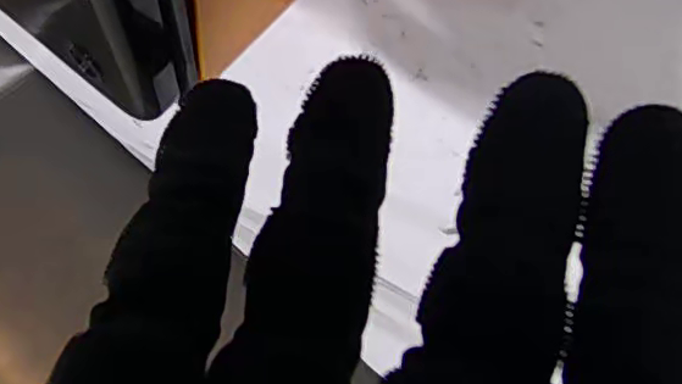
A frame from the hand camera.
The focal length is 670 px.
Which has the larger depth value, the spot at pixel (22, 85) or the spot at pixel (82, 317)?
=> The spot at pixel (22, 85) is further away.
Is the spot at pixel (7, 113) nearer than 30 centimetres to the camera or not?
=> no
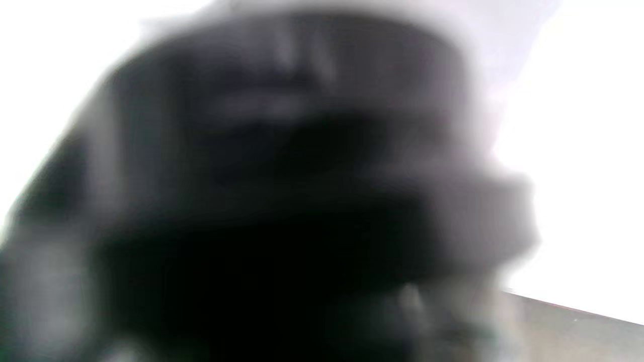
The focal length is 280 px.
Which has the larger depth value, the spot at pixel (618, 333) or the spot at pixel (636, 166)?
=> The spot at pixel (618, 333) is further away.
